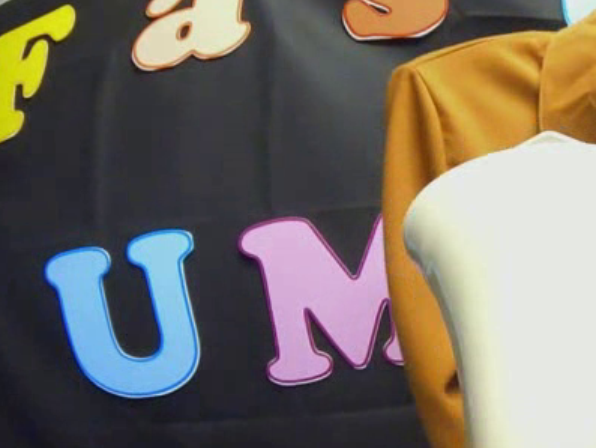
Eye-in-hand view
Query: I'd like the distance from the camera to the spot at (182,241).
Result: That's 85.9cm.
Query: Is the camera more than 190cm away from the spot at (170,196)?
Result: no
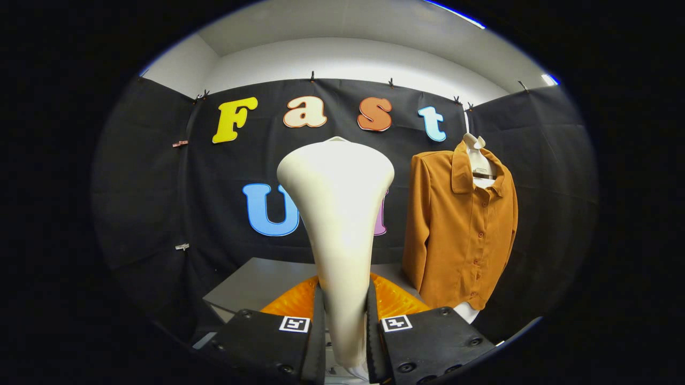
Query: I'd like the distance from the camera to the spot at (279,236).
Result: That's 85.7cm.
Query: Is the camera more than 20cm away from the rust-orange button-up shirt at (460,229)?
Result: yes
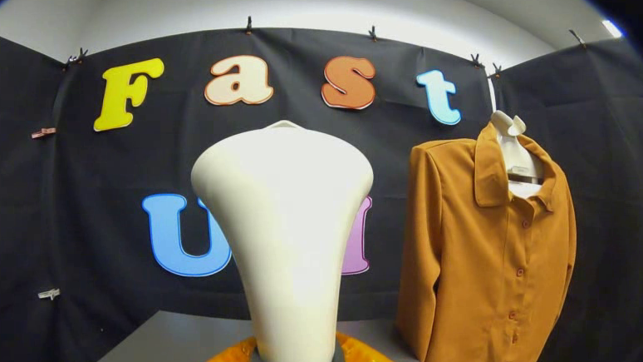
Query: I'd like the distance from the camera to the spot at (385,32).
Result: That's 104.2cm.
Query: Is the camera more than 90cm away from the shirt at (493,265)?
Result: no
